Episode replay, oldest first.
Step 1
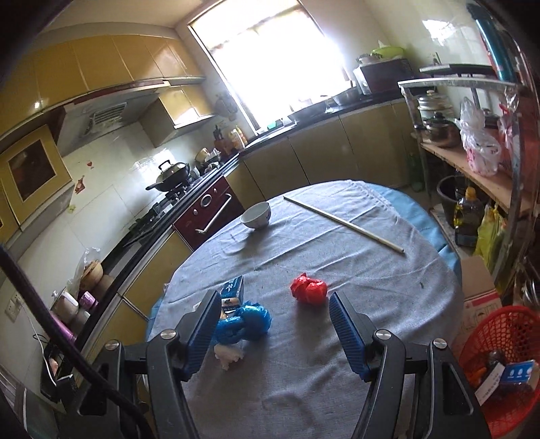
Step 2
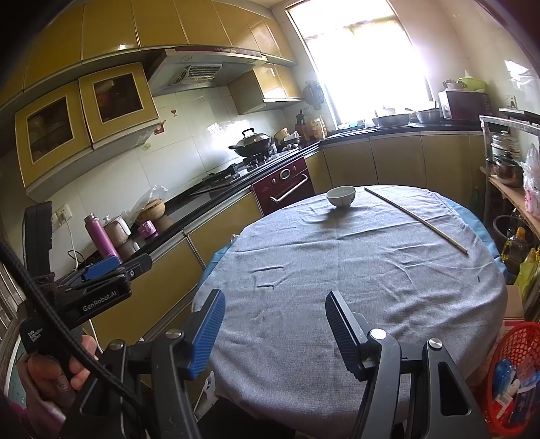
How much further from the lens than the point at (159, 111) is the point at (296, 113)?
98.9 cm

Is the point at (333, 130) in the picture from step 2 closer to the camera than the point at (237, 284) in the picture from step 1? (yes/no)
No

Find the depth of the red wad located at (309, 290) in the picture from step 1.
34.7 cm

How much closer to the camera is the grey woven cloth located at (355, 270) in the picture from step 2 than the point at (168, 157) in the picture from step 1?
120.4 cm

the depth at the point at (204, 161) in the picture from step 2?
142.7 cm

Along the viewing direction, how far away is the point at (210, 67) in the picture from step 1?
157.4 cm

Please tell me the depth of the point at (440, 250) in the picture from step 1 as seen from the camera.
29.2 cm

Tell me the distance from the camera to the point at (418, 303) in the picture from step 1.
25.6 cm

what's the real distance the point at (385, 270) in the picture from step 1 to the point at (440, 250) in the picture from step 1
12.0 cm

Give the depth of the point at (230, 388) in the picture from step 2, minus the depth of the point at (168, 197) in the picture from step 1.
-102.5 cm

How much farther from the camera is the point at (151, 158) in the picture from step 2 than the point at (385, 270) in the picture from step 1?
75.4 cm

